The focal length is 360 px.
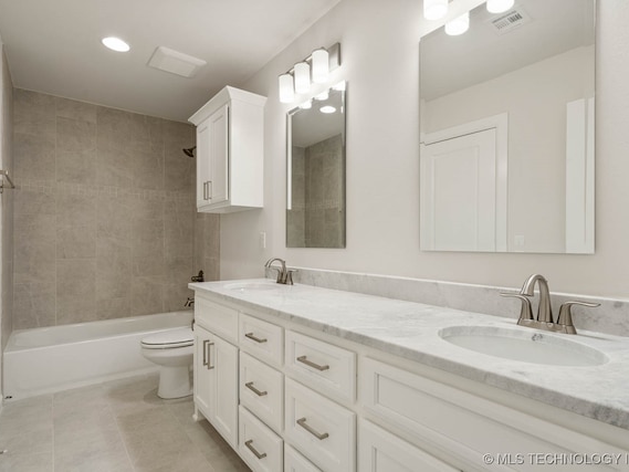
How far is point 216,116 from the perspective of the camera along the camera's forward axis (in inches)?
105

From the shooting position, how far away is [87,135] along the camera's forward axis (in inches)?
138

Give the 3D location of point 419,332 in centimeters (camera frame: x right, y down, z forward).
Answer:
(30, 27, 100)

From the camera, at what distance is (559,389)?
59 centimetres

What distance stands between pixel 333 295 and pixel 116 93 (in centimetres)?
287

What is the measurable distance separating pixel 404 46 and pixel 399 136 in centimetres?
41

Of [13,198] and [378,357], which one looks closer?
[378,357]

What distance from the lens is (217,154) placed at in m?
2.67

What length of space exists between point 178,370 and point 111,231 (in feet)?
5.75

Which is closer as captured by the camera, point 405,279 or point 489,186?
point 489,186

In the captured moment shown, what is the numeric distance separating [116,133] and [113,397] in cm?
246

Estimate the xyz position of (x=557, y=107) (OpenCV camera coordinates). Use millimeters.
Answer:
(770, -405, 1105)

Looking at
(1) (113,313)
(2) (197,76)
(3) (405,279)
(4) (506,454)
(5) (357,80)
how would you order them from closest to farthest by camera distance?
(4) (506,454) → (3) (405,279) → (5) (357,80) → (2) (197,76) → (1) (113,313)

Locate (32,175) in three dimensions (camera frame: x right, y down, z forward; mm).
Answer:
(-2457, -531, 3251)

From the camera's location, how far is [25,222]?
10.6 ft

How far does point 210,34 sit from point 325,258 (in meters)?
1.60

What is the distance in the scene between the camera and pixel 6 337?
2.79 m

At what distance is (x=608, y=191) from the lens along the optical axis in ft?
3.30

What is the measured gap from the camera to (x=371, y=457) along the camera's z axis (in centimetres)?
96

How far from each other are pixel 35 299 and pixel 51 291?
121 millimetres

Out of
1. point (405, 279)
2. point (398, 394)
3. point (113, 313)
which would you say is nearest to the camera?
point (398, 394)

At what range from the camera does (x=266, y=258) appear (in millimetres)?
2638

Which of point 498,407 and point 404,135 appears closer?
point 498,407
